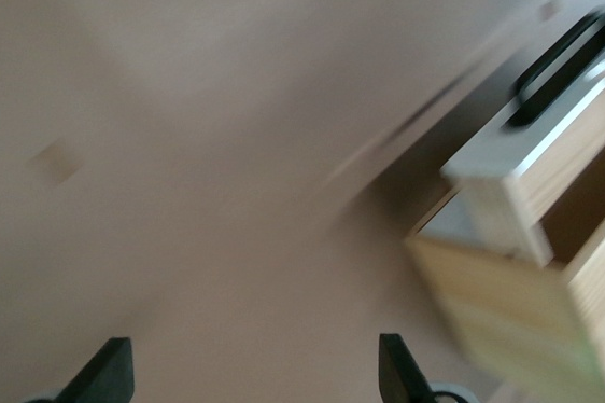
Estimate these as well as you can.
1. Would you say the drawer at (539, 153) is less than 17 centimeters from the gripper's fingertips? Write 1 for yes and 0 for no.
0
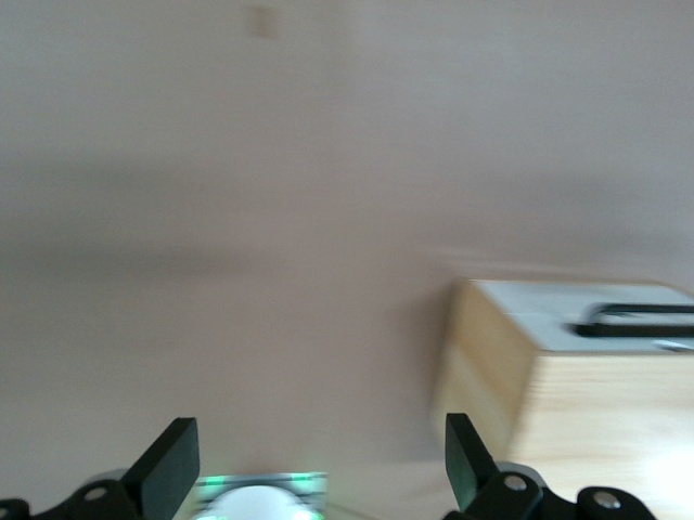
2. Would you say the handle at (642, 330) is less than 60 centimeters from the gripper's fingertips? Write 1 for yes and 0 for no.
1
